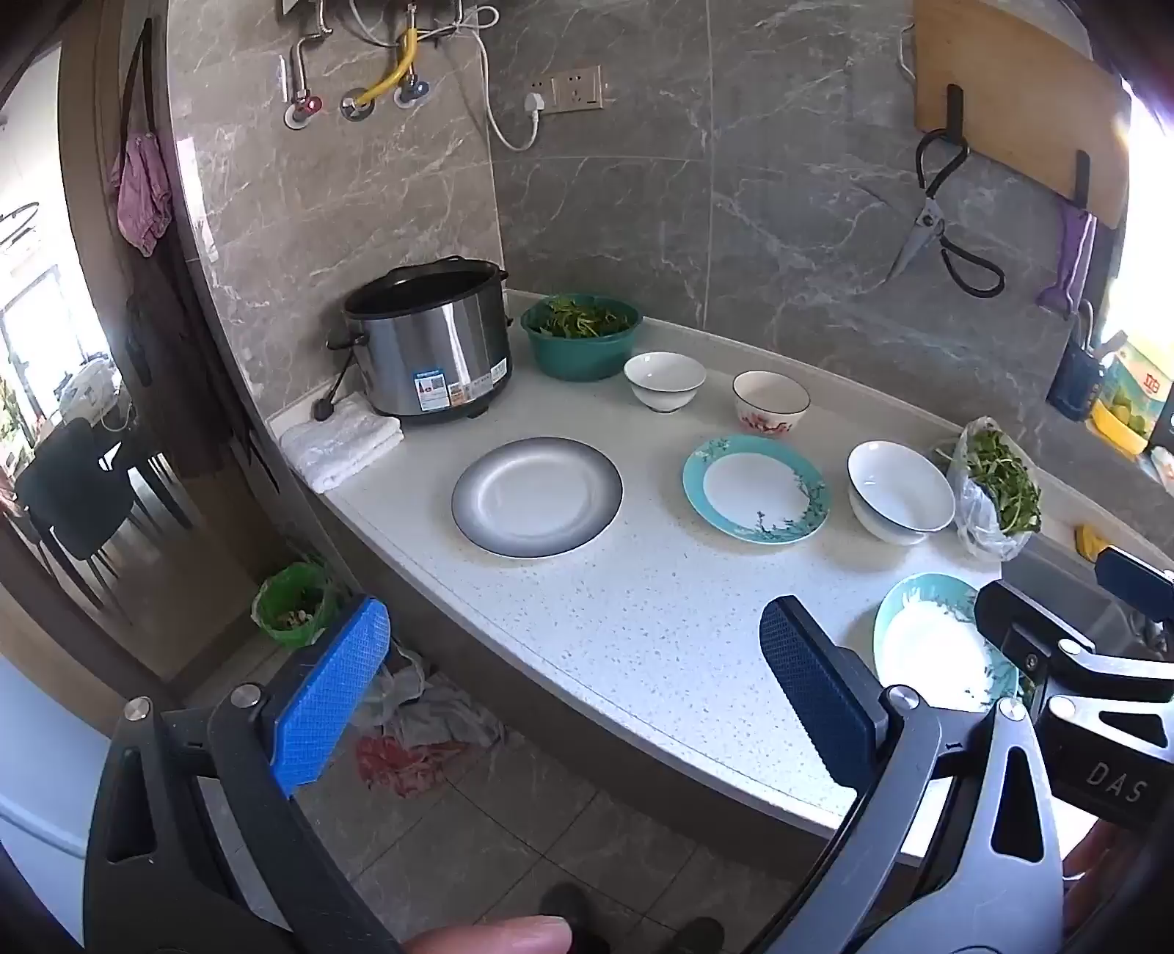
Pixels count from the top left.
Estimate, in the real 3D scene, the distance from the grey-rimmed plate located at x=538, y=496 to the teal-rimmed plate located at x=756, y=489.
A. 0.17 m
B. 0.27 m
B
check: width of the grey-rimmed plate located at x=538, y=496 < 0.11 m?
A. No
B. Yes
A
Tell me the distance from the viewpoint to the large white bowl.
A. 0.49 m
B. 0.25 m
A
